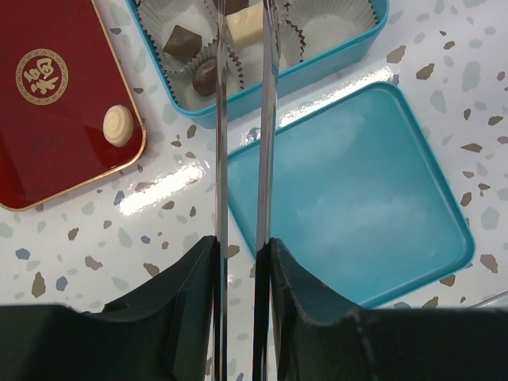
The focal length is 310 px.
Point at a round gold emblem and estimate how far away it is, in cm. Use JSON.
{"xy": [41, 73], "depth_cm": 30.7}
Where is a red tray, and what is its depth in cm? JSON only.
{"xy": [60, 71], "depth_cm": 30.5}
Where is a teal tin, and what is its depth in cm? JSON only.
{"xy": [325, 63], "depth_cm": 25.2}
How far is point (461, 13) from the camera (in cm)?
27.7
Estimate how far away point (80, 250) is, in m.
0.313
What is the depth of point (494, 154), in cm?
27.9
